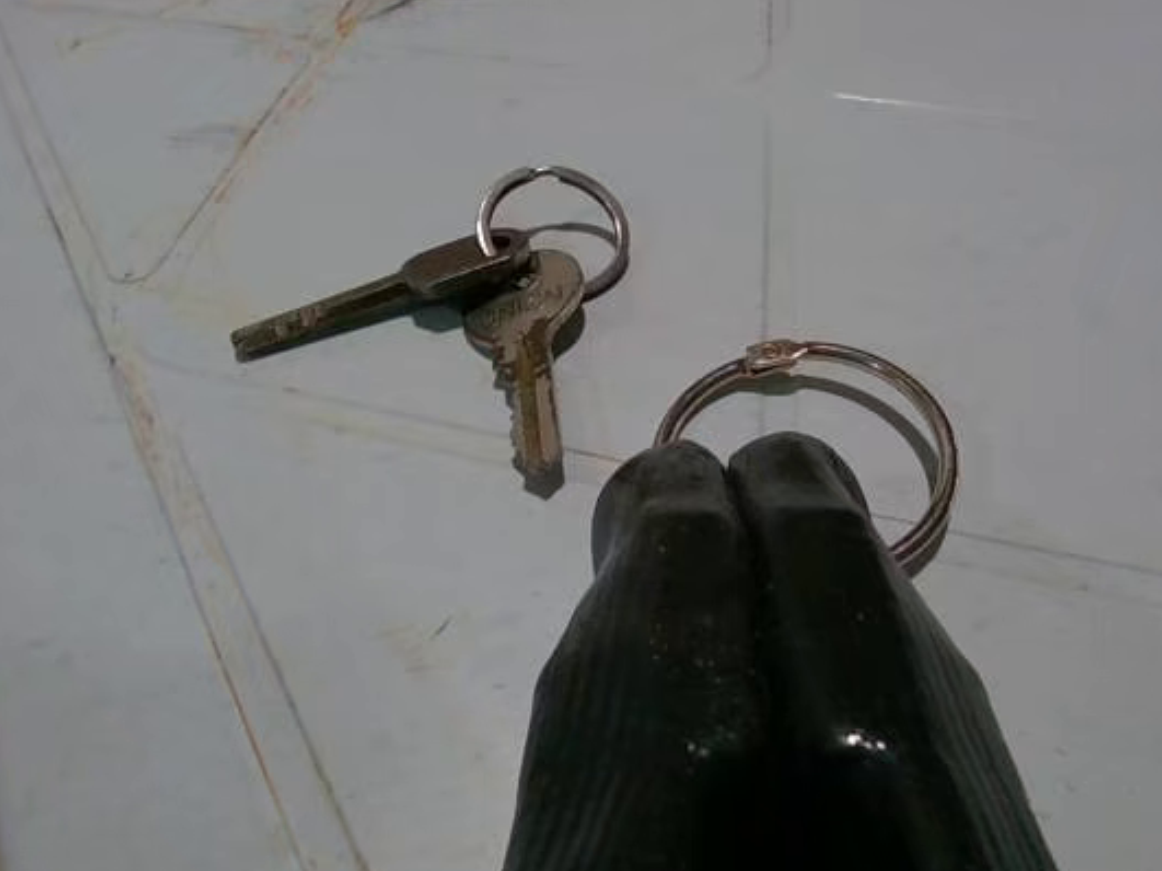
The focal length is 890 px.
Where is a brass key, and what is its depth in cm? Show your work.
Location: (454, 272)
Opposite edges: (235, 346), (528, 249)
Apparent size = √((528 − 235)² + (346 − 249)²) = 309 px
Actual size ≈ 4.7 cm
Depth = focal length × actual size / apparent size = 890 × 4.7 / 309 = 13.5 cm
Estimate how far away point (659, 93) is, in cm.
18.9
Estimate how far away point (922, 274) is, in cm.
14.6
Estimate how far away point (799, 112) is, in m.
0.18
